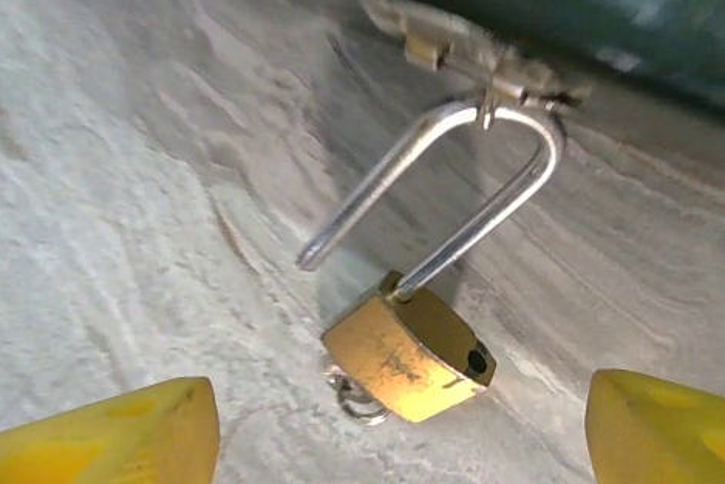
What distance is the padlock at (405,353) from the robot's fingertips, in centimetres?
2.8
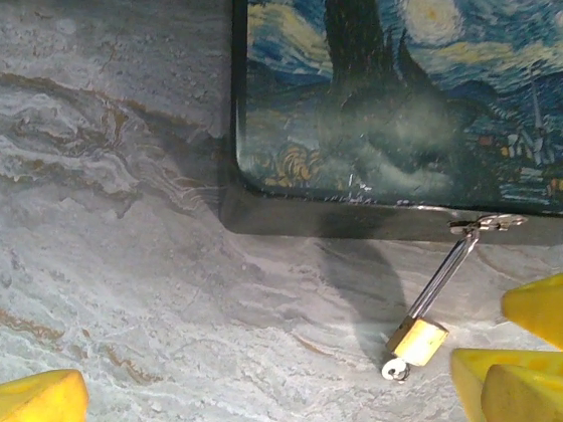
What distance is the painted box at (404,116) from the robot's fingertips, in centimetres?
12.3
